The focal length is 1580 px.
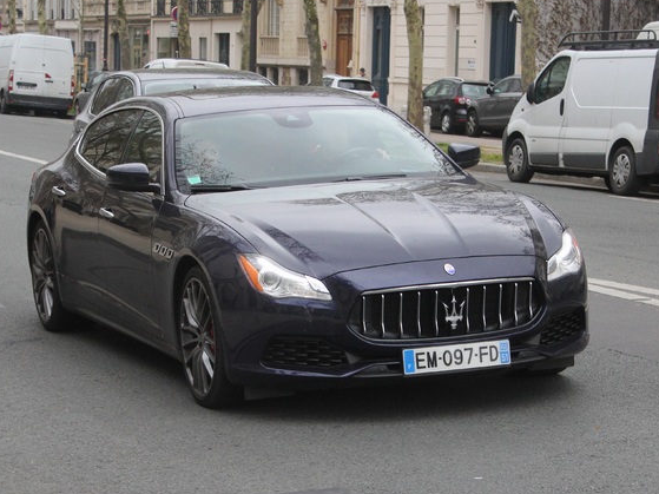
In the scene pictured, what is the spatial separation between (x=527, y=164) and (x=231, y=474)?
61.0 feet

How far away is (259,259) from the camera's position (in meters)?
6.84

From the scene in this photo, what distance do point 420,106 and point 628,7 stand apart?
39.7 ft

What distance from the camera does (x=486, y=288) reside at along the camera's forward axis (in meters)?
6.83

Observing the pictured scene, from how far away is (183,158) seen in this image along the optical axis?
803 centimetres

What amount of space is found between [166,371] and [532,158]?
16.4m

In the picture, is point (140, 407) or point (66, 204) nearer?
point (140, 407)

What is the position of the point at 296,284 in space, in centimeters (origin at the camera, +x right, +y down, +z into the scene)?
(-14, 16, 673)

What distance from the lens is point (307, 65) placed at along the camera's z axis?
211 ft

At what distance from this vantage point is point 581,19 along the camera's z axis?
4449cm

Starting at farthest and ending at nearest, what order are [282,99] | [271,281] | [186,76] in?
[186,76], [282,99], [271,281]

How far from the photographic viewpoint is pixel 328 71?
2435 inches

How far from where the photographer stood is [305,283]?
6.72 m

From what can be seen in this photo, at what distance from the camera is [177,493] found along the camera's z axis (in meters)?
5.72

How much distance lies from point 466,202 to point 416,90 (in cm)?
2862

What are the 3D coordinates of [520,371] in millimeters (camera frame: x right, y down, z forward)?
(924, 605, 7628)

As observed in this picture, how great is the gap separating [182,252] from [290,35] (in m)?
59.6

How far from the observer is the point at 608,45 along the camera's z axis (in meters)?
22.4

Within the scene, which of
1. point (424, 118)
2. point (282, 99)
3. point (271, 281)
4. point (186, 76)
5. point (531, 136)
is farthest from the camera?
point (424, 118)

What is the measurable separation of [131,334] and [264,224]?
1485mm

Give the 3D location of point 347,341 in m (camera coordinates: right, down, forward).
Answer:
(0.08, 0.40, 6.70)

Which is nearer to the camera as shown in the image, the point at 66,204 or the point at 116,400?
the point at 116,400

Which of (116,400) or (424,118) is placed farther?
(424,118)
